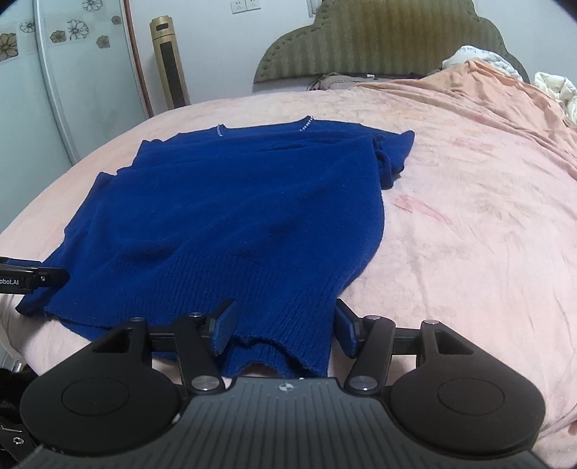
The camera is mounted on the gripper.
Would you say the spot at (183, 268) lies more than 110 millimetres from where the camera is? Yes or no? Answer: Yes.
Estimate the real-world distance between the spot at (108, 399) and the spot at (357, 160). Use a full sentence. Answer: The distance from the spot at (108, 399) to the spot at (357, 160) is 263 millimetres.
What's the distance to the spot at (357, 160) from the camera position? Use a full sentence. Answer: Looking through the camera, the spot at (357, 160) is about 250 millimetres away.
